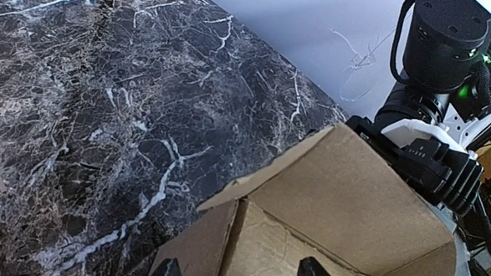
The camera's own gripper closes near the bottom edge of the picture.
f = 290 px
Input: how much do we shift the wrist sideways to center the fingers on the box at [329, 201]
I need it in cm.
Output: Right: 4.1 cm
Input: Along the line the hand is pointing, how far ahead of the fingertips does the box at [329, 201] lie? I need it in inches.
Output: 1.4 in
